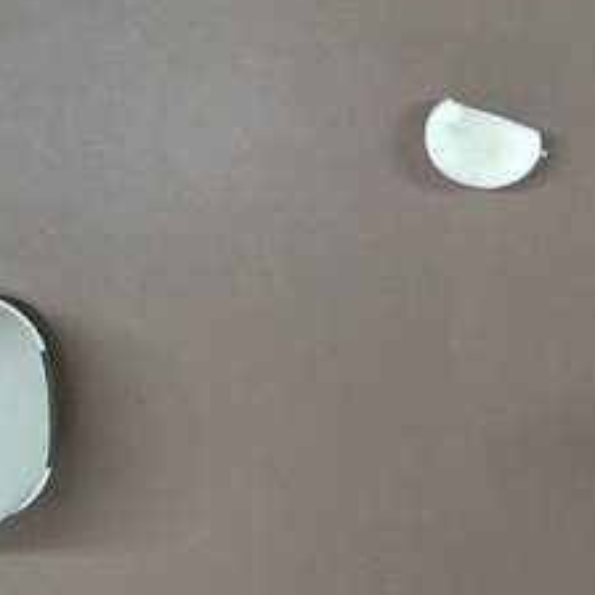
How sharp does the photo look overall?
Slightly soft and blurry.
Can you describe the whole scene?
A plain brownish-grey surface fills most of the view. A small whitish, roughly half-round piece lies toward the upper right. At the left edge, part of a pale, rounded object with a dark side is cut off by the frame.
What's the distance from my viewpoint to the object seen at (x=482, y=147)? (Unit: cm) No need to be exact. Digits only.
56
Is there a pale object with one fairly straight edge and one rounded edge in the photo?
Yes, there is.
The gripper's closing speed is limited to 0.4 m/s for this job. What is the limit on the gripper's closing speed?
The gripper's closing speed is limited to 0.4 m/s.
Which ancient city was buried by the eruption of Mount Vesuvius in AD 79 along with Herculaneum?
Pompeii was buried by that eruption along with Herculaneum.
